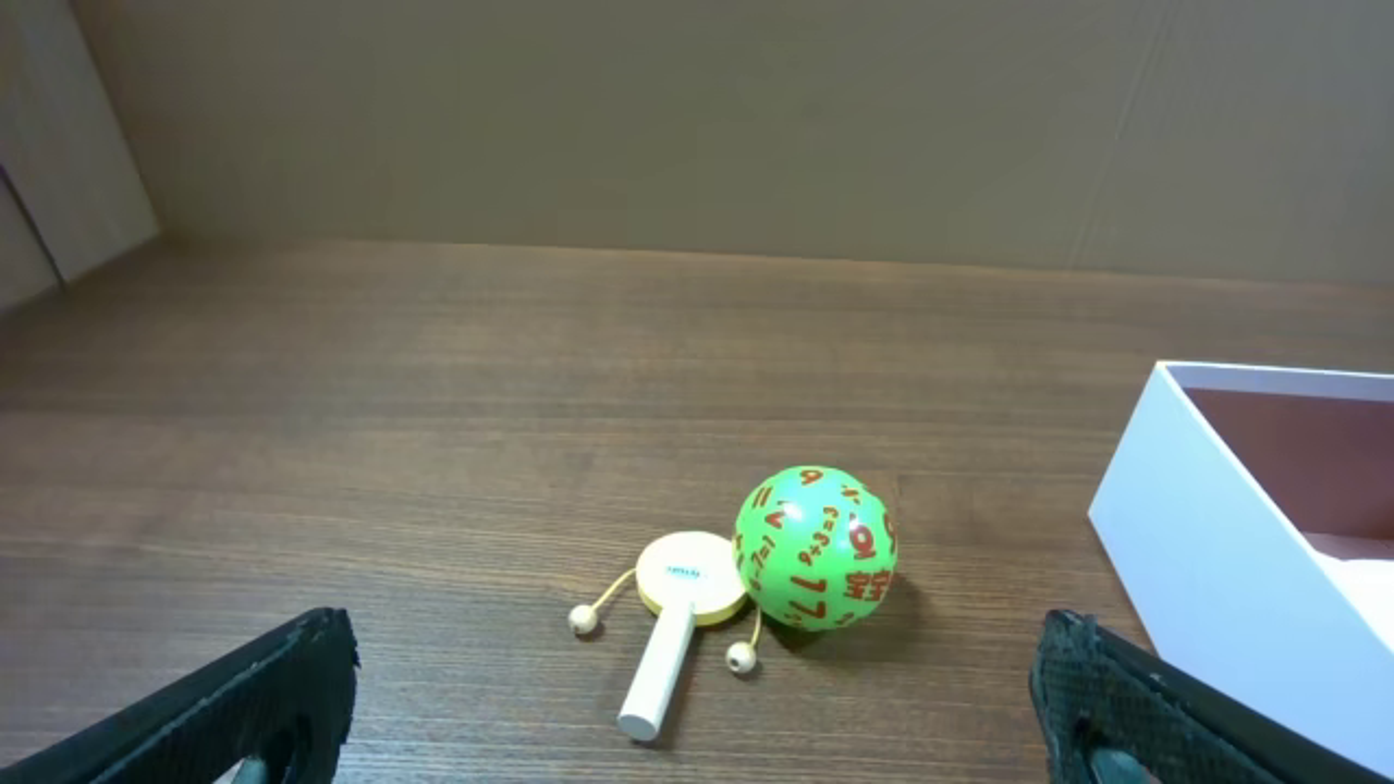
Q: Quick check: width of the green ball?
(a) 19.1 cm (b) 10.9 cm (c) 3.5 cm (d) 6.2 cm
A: (d)
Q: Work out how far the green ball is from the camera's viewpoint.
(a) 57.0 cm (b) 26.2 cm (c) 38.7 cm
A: (b)
